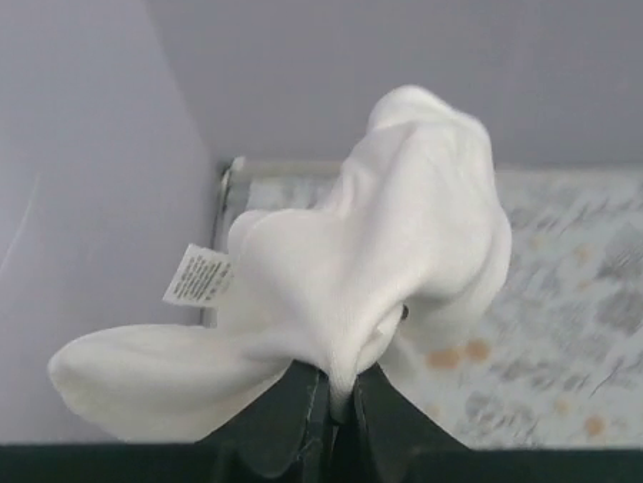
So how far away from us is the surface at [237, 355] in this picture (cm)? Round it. Approximately 13 centimetres
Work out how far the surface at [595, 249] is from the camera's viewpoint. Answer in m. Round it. Approximately 0.67 metres
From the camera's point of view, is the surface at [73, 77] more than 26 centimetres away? Yes
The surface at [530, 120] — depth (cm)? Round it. Approximately 69 centimetres
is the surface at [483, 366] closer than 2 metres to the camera Yes
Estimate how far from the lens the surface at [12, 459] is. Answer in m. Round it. Approximately 0.03 metres
